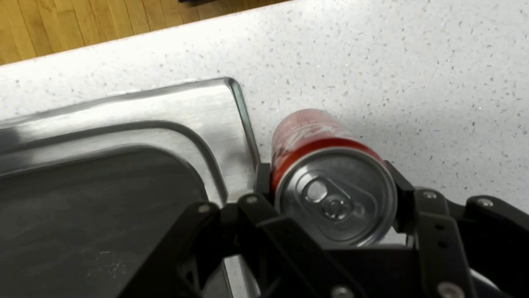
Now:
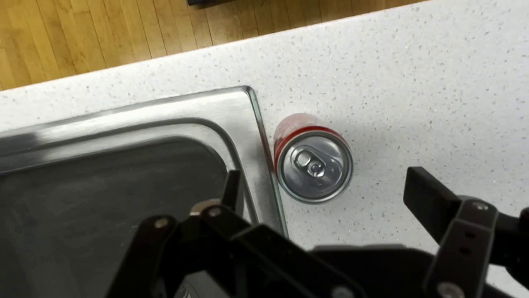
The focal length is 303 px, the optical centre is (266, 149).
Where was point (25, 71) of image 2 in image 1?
hidden
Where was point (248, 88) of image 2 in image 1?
[230, 81]
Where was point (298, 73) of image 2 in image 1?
[297, 59]
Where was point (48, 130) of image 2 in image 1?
out of view
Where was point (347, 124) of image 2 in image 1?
[363, 128]
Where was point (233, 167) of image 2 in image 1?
[213, 185]
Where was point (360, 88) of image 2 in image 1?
[380, 79]
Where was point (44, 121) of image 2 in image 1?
out of view
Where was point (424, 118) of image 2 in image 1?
[464, 118]
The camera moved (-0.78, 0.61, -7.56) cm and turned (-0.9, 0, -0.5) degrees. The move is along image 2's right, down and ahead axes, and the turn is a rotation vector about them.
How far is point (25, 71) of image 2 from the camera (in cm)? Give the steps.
Match in image 1: hidden, so can't triangulate
Depth ≈ 114.1 cm
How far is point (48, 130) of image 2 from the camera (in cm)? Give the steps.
Match in image 1: out of view, so can't triangulate
Depth ≈ 30.3 cm
